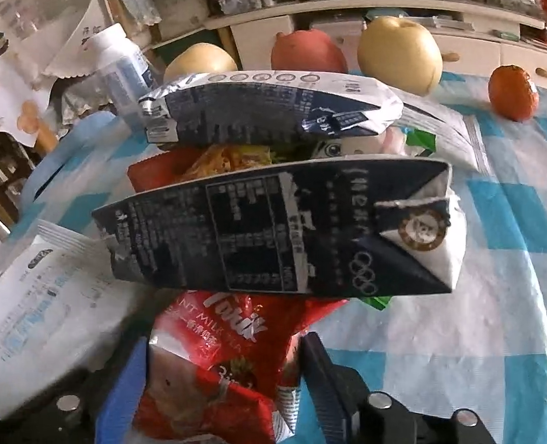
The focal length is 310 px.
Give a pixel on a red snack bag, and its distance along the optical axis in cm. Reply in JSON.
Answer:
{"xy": [220, 373], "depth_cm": 9.8}

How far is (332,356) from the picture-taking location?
0.389 feet

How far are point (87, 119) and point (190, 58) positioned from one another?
10.00 inches

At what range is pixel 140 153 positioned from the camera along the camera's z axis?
11.64 inches

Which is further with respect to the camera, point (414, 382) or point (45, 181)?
point (45, 181)

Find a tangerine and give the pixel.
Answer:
(511, 87)

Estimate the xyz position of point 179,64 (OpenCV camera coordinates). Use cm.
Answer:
(-8.7, -16.0, 27.6)

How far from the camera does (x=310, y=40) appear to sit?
249mm

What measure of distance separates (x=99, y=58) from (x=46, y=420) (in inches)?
13.10

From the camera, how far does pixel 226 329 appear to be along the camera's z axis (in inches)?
4.32

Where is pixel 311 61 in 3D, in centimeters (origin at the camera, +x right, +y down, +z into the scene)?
(3.8, -14.3, 25.3)

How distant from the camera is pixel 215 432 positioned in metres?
0.090

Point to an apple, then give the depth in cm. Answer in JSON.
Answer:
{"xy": [307, 52], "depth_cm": 25.0}

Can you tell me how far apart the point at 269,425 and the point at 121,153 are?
12.34 inches

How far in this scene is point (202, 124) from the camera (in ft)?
0.525

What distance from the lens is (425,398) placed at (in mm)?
97

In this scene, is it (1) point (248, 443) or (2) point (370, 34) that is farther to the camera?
(2) point (370, 34)

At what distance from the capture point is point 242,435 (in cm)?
8.6

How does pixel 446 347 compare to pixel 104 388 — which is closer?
pixel 104 388

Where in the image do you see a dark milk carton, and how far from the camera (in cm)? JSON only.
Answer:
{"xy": [277, 229], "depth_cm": 8.5}

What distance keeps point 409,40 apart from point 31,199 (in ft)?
1.494
